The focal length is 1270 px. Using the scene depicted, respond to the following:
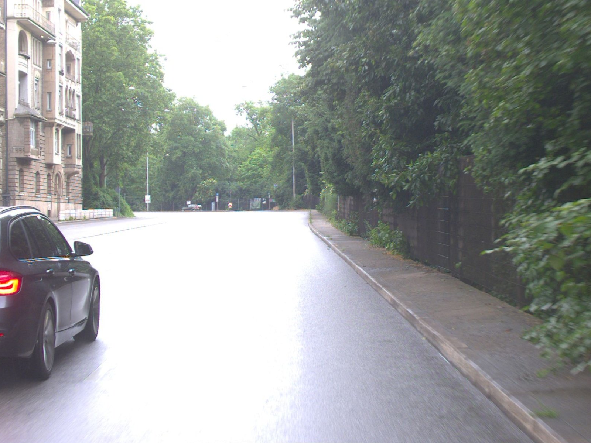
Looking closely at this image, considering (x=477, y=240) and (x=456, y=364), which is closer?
(x=456, y=364)

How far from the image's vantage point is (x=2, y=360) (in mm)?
9097

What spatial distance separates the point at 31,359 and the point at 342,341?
4.56 m

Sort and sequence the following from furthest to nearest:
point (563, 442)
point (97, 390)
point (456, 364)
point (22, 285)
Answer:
1. point (456, 364)
2. point (97, 390)
3. point (22, 285)
4. point (563, 442)

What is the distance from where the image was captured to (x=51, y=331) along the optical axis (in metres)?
10.4

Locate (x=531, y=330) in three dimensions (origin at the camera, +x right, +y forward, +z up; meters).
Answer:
(2.35, 12.65, -1.09)

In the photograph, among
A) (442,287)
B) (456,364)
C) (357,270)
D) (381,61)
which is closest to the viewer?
(456,364)

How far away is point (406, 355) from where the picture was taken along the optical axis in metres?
12.5

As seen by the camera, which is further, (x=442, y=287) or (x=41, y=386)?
(x=442, y=287)

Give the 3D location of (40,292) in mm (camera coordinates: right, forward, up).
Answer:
(-1818, 9011, -507)

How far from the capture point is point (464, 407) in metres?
9.36

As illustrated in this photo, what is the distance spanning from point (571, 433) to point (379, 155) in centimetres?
1768

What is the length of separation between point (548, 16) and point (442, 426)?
11.8 ft

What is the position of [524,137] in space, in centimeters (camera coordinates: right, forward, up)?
(207, 1145, 75)

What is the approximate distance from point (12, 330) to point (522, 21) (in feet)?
14.3

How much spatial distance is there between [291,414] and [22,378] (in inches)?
81.9

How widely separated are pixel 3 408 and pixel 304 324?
6.50 meters

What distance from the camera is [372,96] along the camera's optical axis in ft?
76.1

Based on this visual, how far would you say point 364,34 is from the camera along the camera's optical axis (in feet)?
79.8

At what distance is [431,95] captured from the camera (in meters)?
22.9

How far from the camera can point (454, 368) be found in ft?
38.3

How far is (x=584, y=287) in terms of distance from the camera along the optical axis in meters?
12.0

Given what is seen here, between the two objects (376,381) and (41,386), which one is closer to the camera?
(41,386)
